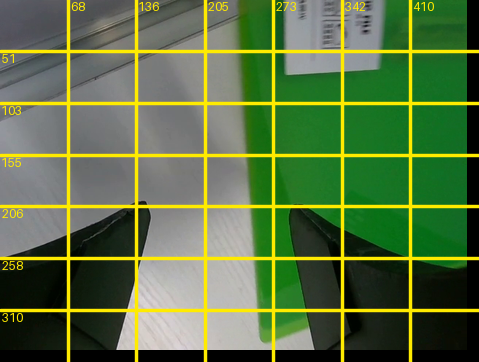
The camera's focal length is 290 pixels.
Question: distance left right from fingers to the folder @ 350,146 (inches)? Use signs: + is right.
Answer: 3.7

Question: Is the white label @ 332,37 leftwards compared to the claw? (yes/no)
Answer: No.

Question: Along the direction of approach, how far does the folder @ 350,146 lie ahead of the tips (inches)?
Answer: 2.6

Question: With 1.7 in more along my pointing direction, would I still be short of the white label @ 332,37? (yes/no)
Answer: Yes.

